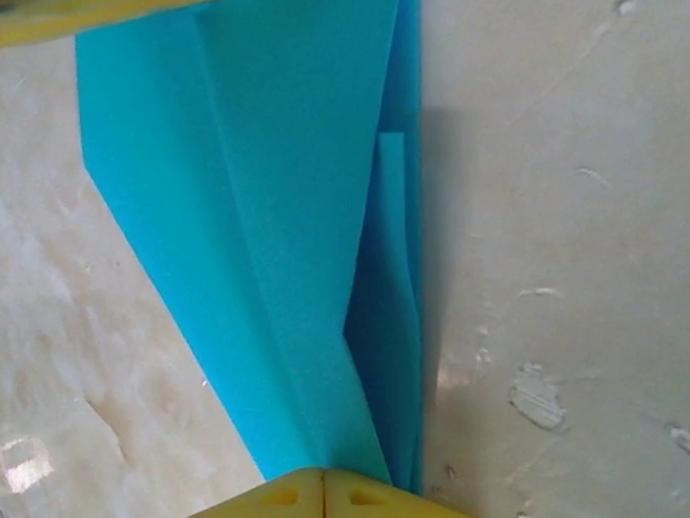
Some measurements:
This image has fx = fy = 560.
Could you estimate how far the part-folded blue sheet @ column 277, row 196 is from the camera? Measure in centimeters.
9.4
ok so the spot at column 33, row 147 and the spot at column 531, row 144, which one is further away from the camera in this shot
spot at column 33, row 147
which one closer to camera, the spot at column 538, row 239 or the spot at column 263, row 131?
spot at column 538, row 239
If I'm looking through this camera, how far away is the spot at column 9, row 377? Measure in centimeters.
19.2
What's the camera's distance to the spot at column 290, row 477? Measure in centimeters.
8.4
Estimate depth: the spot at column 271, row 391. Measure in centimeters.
10.2
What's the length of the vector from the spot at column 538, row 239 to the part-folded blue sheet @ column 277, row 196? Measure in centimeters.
4.3
